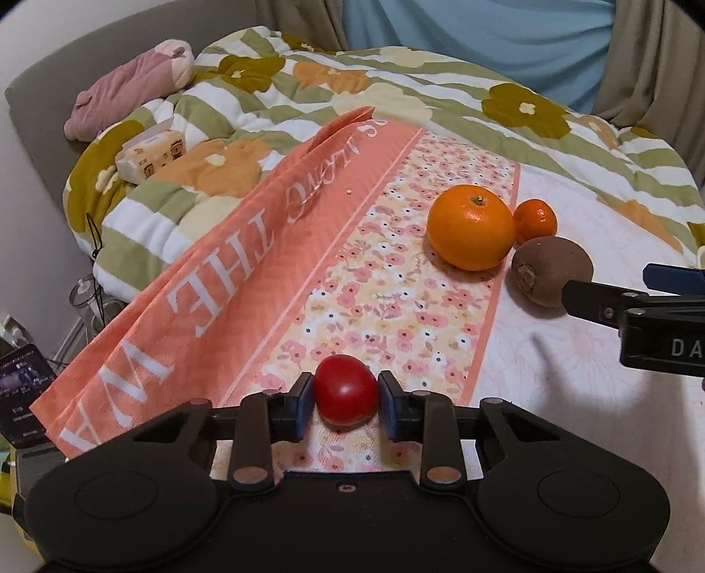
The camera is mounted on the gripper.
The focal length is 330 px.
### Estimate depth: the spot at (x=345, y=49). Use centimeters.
Approx. 113.4cm

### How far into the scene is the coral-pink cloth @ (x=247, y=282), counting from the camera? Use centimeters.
Approx. 17.9cm

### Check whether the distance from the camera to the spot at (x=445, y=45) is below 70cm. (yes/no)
No

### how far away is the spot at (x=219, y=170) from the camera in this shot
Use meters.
Approx. 0.589m

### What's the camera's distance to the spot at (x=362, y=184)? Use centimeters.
Approx. 26.1cm

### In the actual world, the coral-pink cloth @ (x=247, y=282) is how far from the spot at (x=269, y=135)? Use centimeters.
Approx. 64.5cm

